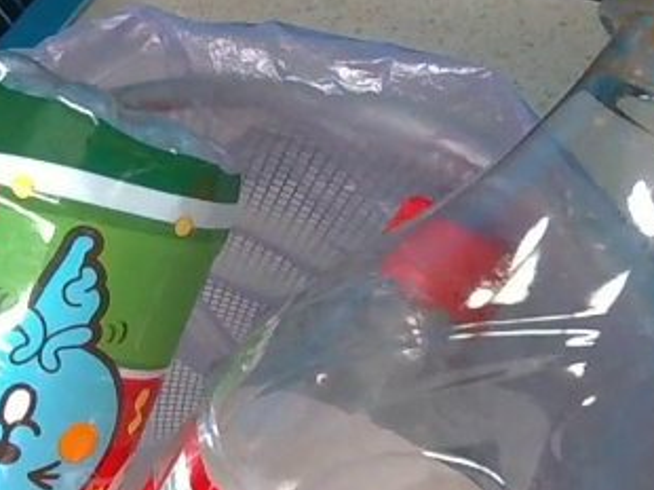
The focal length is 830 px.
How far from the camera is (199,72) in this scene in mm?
193

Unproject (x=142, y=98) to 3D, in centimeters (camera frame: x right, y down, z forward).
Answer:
(-4.3, -3.4, 20.2)

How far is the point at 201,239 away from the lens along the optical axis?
0.558 ft

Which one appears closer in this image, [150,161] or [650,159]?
[650,159]

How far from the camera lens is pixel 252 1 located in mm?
672

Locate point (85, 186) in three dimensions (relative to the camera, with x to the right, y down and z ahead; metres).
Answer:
(-0.044, -0.010, 0.155)

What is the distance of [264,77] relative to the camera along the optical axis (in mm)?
185

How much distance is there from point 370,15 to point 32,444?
516 millimetres

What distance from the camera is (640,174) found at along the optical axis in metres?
0.12

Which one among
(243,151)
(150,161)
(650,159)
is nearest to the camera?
(650,159)

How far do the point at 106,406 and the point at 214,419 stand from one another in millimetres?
57

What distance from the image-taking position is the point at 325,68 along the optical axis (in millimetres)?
178

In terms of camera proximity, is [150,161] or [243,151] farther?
[243,151]

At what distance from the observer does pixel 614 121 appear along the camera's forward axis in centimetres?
12.1

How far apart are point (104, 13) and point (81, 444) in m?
0.62

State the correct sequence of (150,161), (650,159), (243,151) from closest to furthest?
1. (650,159)
2. (150,161)
3. (243,151)

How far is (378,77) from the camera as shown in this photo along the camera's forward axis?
172mm

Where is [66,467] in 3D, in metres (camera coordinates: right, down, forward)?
(-0.051, 0.044, 0.162)

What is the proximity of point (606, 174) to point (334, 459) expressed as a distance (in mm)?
58

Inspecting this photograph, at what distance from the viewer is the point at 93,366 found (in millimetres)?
161

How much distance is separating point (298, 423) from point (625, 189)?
0.192 feet

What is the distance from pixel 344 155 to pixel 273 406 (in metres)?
0.08
